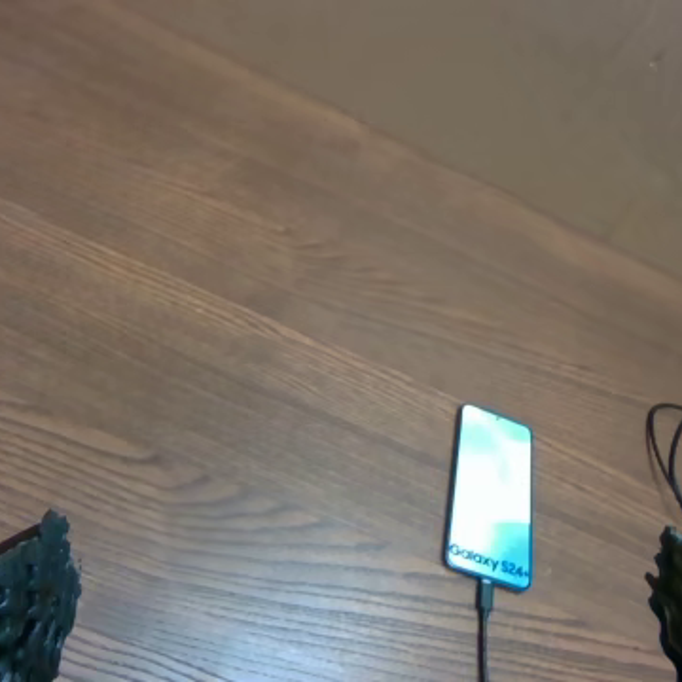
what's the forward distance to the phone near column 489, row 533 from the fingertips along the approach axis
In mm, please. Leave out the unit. 311
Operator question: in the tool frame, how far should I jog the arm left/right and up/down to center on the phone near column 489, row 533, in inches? right by 3.8, then down by 11.3
